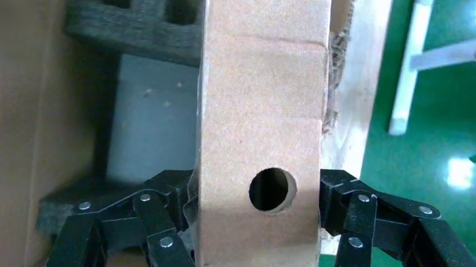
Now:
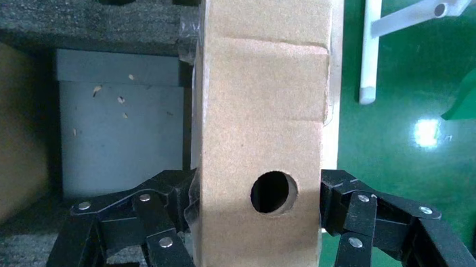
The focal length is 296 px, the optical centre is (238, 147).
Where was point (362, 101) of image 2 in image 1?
[392, 132]
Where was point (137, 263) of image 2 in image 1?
hidden
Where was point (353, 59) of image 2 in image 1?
[387, 90]
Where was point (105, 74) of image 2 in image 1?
[158, 79]
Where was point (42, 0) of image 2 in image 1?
[121, 15]
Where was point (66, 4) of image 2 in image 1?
[138, 20]
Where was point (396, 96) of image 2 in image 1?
[428, 131]
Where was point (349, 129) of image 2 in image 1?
[374, 157]
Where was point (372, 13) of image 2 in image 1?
[413, 47]
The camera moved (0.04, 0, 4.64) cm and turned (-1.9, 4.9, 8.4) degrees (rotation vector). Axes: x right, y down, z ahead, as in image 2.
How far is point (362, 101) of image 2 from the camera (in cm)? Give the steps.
Match in image 1: (392, 132)
Lens distortion: small
With the camera's turn undone = (392, 132) rotated by (1.9, -4.9, -8.4) degrees = (357, 103)
Shift in x = 357 - 362 = -5 px, too small to triangulate
Depth by eye ~ 115.1 cm
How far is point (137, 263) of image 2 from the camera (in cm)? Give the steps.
Match in image 1: hidden, so can't triangulate
Depth by eye ~ 42.8 cm
